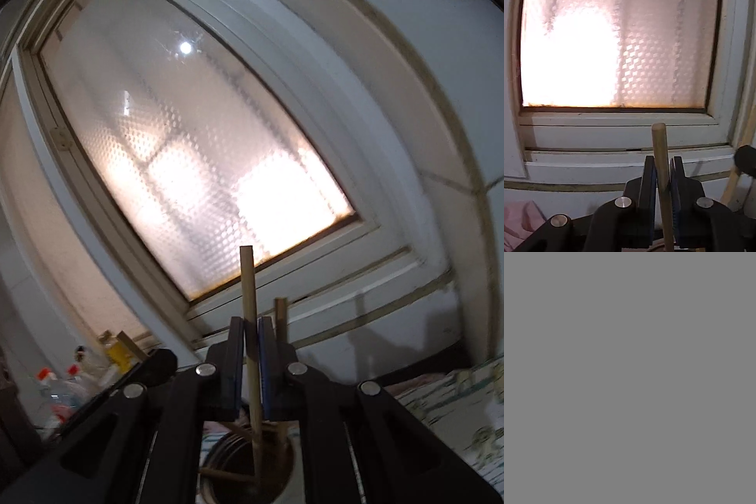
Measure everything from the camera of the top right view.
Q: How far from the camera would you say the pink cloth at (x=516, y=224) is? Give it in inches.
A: approximately 9.6 inches
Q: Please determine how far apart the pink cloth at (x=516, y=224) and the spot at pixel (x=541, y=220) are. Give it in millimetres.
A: approximately 40 millimetres
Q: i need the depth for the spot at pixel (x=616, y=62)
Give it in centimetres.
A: approximately 30.8 centimetres
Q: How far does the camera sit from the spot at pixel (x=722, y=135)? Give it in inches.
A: approximately 13.8 inches
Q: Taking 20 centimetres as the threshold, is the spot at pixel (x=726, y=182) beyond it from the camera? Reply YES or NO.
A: YES
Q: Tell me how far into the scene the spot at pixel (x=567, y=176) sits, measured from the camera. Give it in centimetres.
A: approximately 27.5 centimetres
